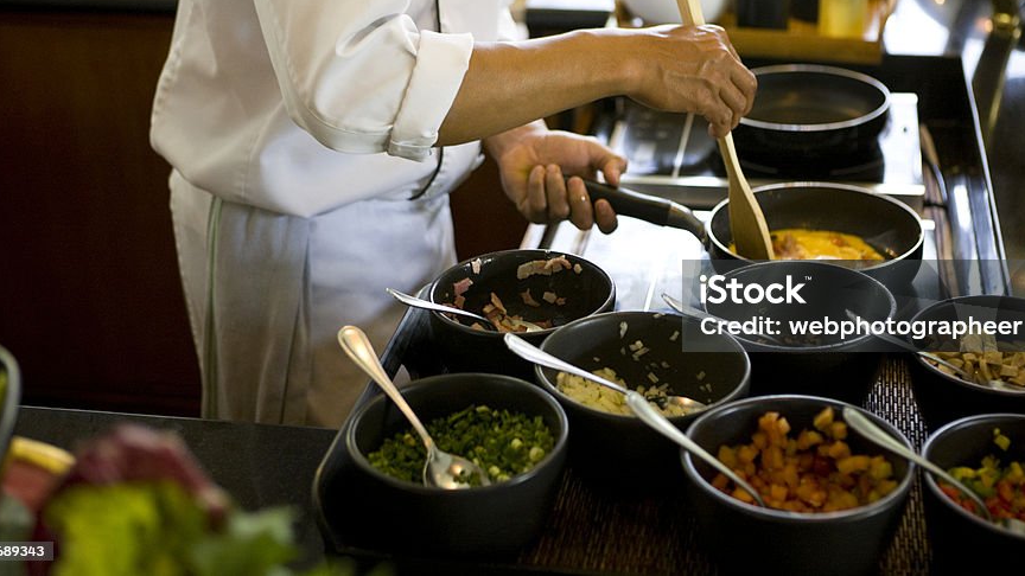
the wooden spatula seen at (736, 183) distance to camera:
1.72 m
distance camera to the frying pan seen at (797, 212):
1.83 m
the white trousers seen at (297, 295) distance from lens:
1.90 m
point (108, 349) depth estimate:
2.75 m
the black bowl seen at (456, 507) observed depth:
1.29 m
camera proximity point (254, 281) vs the bowl of chopped onion seen at (641, 370):
the bowl of chopped onion seen at (641, 370)
